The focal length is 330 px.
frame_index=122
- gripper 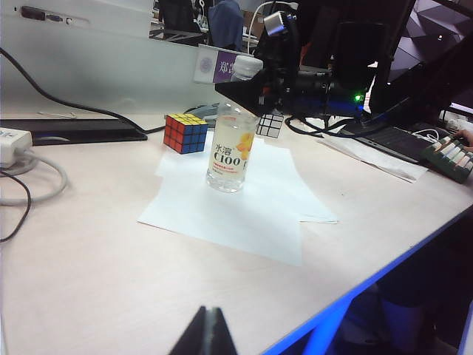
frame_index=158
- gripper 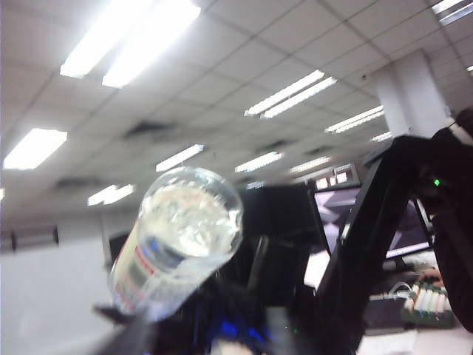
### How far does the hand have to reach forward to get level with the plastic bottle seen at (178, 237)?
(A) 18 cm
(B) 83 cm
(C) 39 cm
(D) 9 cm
(D) 9 cm

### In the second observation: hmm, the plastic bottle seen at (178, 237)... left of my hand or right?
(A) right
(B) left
(B) left

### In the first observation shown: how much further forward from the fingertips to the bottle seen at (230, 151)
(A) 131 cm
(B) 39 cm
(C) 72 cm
(B) 39 cm

